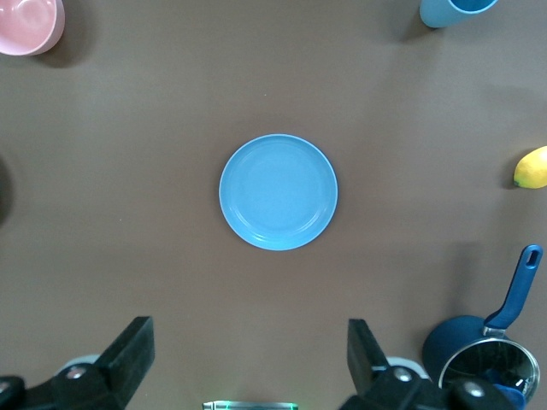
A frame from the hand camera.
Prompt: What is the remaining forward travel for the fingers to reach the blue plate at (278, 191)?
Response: 16.4 inches ahead.

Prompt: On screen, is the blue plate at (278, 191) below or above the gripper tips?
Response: The blue plate at (278, 191) appears above the gripper tips in the picture.

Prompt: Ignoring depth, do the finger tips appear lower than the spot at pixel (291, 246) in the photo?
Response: Yes.

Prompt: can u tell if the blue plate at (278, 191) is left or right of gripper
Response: For the blue plate at (278, 191), it's right.

